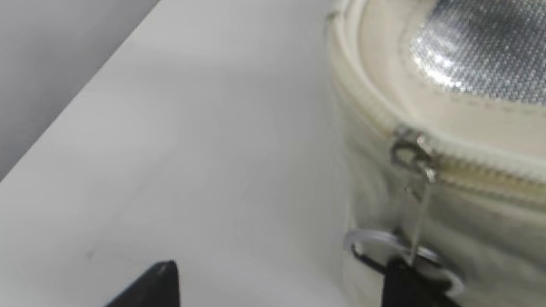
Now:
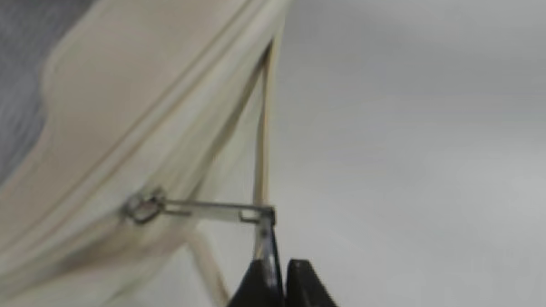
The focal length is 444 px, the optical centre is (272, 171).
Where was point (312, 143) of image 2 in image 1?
out of view
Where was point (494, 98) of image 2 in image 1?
out of view
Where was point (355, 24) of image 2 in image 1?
out of view
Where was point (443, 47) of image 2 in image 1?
out of view
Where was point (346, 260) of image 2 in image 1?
out of view
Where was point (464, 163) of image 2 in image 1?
out of view
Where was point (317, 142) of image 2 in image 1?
out of view
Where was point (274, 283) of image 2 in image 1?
on the gripper
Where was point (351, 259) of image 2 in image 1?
out of view
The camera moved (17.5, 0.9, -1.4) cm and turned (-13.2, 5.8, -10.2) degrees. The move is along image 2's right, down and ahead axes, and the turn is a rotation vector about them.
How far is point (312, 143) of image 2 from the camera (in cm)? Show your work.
In image 1: out of view, so can't triangulate
Depth ≈ 22.4 cm
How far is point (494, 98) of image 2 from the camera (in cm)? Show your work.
In image 1: out of view, so can't triangulate
Depth ≈ 23.9 cm
